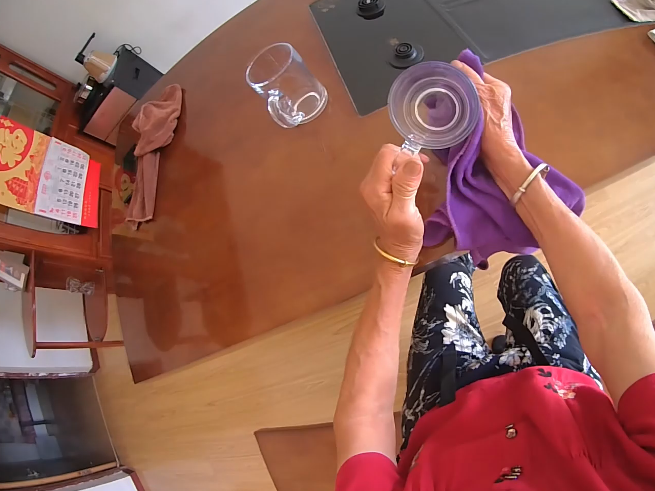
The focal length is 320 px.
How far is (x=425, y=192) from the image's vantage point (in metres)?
0.432

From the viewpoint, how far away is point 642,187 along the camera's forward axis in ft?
2.226

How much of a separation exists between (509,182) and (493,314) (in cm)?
70.9

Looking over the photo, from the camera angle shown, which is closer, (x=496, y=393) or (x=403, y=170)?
(x=403, y=170)

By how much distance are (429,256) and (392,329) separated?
103mm

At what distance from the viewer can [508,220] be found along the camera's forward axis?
0.988 feet

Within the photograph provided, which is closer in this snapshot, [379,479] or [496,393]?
[379,479]

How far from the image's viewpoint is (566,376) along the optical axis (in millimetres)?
293

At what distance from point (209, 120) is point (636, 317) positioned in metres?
0.768

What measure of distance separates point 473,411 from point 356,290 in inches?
8.23

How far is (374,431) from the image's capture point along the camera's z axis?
0.304m

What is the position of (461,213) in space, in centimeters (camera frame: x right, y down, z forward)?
(14.0, -3.5, 31.3)

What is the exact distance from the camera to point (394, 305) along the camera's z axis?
330mm

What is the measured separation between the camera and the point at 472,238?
31.3 cm

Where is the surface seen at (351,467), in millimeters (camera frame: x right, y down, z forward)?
(12, 220, 260)

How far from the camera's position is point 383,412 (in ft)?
1.097

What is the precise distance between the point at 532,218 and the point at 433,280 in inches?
13.12

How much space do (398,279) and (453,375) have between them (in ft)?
0.802

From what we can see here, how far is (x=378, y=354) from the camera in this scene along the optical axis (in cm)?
32.9

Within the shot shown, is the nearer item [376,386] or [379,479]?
[379,479]

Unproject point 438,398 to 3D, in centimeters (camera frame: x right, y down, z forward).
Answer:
(16.1, 23.8, 42.6)
